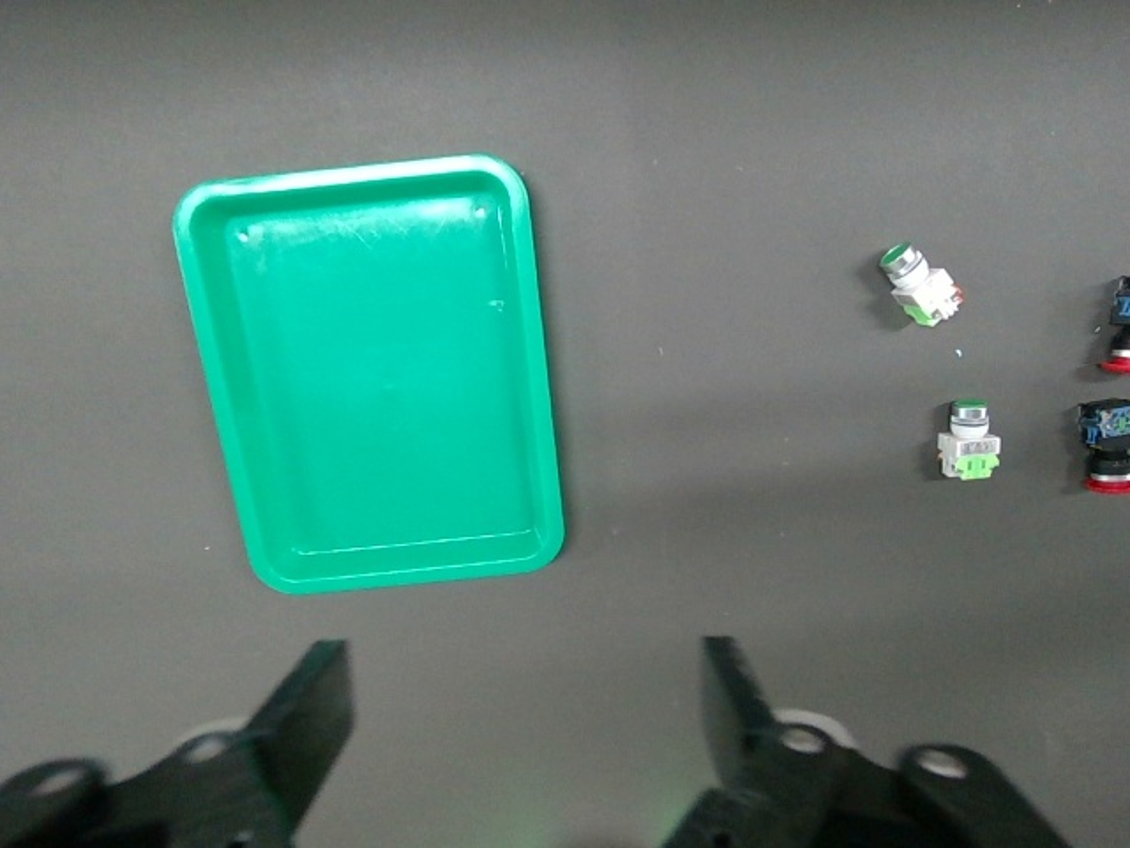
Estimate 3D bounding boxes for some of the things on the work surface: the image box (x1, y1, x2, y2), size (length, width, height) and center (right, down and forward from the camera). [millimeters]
1. green plastic tray: [173, 155, 563, 594]; [330, 262, 31]; [-145, -29, 549] mm

